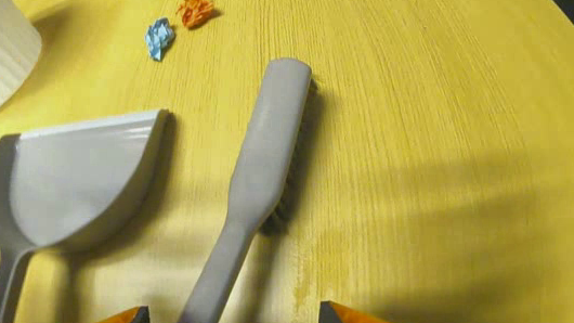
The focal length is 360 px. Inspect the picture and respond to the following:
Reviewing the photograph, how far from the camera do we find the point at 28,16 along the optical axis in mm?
496

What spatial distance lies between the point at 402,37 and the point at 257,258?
0.980 ft

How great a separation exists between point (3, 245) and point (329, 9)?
0.447 metres

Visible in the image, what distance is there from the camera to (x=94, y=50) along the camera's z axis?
1.313 feet

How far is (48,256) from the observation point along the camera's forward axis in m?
0.268

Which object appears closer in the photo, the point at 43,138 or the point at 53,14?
the point at 43,138

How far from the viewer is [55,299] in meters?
0.246

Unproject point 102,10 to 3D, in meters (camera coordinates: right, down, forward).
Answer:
(-0.285, -0.281, 0.449)

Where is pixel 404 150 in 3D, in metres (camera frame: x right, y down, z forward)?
(0.102, -0.011, 0.287)

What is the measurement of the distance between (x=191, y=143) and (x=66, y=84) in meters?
0.229

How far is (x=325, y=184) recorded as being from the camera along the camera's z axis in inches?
11.03

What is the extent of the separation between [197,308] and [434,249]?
18.0cm

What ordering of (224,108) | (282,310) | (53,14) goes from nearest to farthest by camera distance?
(282,310), (224,108), (53,14)

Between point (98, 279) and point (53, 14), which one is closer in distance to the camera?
point (98, 279)

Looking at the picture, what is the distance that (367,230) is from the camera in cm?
25.9

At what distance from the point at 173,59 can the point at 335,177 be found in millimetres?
242

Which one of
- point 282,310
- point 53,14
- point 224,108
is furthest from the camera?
point 53,14

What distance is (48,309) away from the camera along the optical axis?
242 millimetres

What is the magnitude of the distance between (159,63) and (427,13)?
0.332m

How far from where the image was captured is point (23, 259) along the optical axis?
0.204 metres

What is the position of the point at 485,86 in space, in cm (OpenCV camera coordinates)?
(20.9, -8.7, 31.0)

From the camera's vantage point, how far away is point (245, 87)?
337 mm
